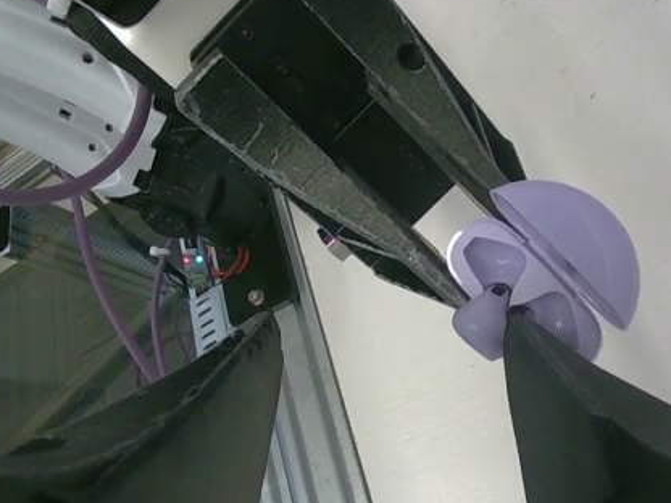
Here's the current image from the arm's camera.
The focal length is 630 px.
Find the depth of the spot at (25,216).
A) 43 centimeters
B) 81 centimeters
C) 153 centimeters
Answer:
B
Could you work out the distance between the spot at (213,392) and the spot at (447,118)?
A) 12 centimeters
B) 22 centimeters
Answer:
A
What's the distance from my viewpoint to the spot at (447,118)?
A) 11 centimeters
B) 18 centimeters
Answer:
B
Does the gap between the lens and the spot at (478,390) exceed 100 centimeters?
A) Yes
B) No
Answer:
B
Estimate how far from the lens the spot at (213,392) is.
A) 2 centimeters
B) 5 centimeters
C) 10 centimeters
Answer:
C
